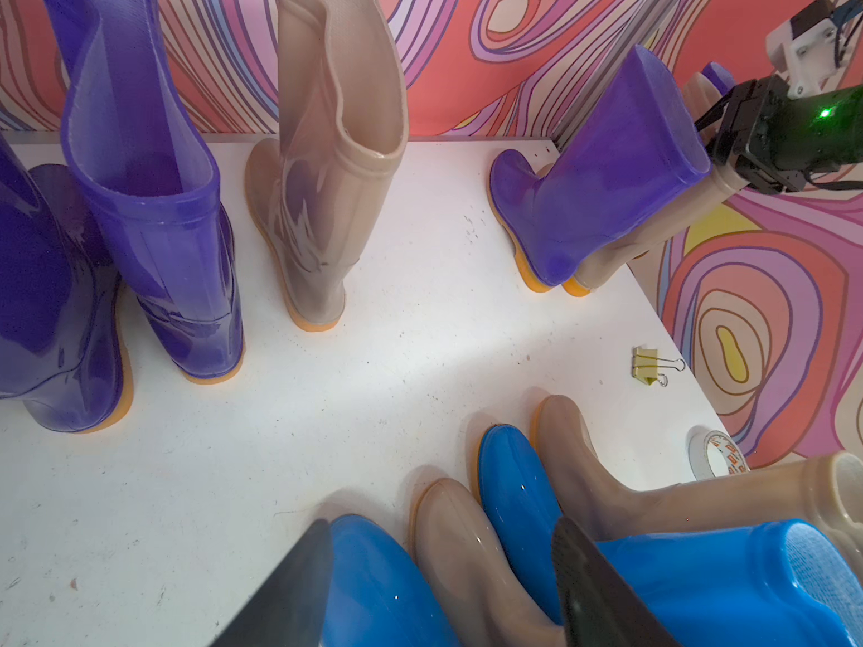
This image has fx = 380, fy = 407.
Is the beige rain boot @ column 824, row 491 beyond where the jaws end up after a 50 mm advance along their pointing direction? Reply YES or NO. YES.
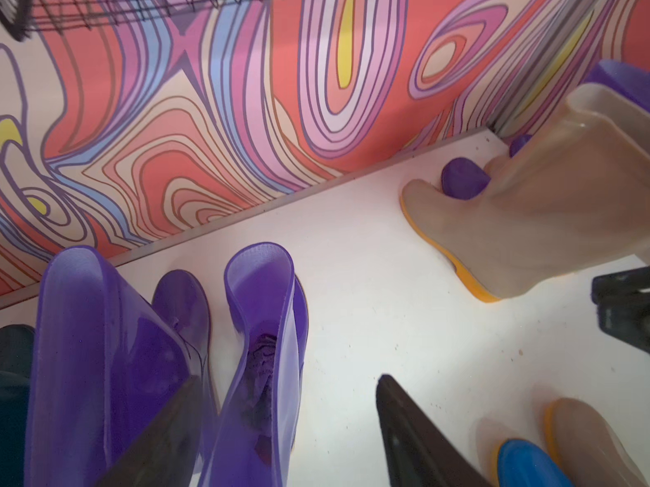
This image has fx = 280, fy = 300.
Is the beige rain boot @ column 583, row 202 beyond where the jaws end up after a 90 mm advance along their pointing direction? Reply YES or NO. YES.
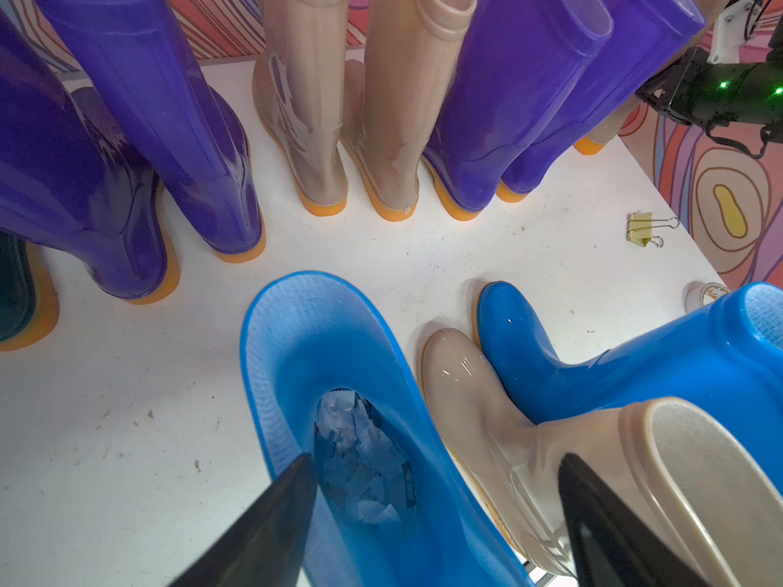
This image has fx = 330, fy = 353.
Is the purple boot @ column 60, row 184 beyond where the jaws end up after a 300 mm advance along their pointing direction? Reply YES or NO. NO.
